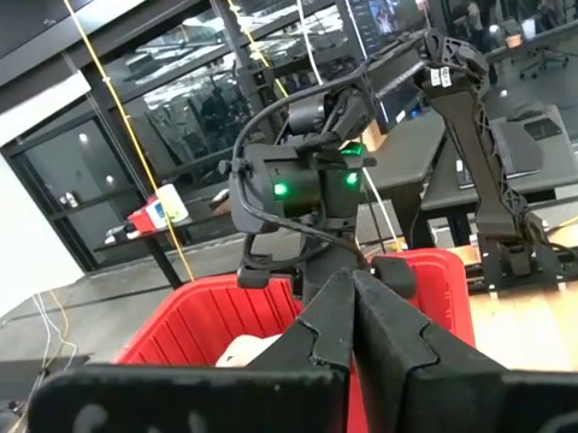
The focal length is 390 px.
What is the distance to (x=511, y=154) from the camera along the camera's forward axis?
0.99m

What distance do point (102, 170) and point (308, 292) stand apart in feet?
16.11

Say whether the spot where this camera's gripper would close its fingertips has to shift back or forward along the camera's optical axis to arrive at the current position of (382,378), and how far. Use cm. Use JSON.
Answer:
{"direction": "back", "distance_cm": 3.7}

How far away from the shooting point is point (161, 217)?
2.56 m

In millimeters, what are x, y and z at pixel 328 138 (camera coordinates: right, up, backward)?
(37, 71, -357)

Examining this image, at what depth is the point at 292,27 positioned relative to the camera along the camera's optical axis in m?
3.33

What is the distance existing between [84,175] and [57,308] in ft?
5.19

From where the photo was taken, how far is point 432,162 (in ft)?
3.43

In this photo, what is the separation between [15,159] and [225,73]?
3087mm

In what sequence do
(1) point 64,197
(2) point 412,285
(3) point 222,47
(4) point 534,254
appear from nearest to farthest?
(2) point 412,285 → (4) point 534,254 → (3) point 222,47 → (1) point 64,197

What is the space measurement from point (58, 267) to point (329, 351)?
6099mm

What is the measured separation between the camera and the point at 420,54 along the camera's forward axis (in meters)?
0.47

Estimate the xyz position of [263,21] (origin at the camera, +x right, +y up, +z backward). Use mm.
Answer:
(-219, 1698, -3407)

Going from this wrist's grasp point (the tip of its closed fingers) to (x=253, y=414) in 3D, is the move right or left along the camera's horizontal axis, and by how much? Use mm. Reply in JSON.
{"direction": "left", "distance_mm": 21}

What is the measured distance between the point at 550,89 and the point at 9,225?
589.4 centimetres

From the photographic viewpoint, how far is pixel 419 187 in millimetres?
983

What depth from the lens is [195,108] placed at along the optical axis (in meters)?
4.12

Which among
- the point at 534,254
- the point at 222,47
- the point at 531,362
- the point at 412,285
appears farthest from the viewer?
the point at 222,47

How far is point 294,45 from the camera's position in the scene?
3.40m

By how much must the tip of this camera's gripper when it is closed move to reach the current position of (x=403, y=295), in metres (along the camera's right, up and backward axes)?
(0.106, -0.064, -0.301)

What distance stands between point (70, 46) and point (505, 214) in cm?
462.3

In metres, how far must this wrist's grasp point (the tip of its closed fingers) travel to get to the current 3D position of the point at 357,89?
0.30

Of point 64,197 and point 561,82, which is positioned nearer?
point 561,82

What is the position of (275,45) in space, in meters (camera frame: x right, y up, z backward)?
(-0.115, 1.506, -3.443)

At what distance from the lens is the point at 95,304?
13.376 feet

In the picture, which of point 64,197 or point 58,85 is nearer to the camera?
point 58,85
